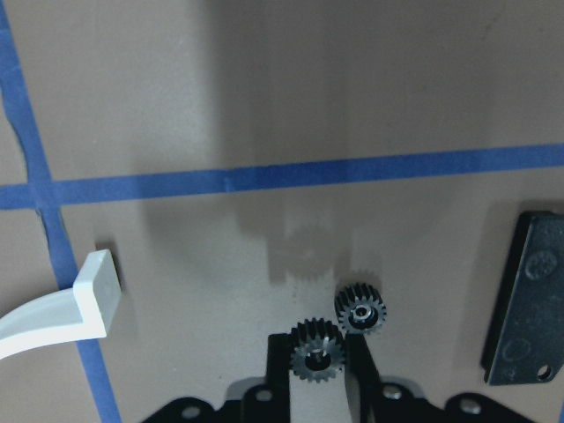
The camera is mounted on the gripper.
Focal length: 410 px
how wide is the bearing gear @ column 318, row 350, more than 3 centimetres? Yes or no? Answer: No.
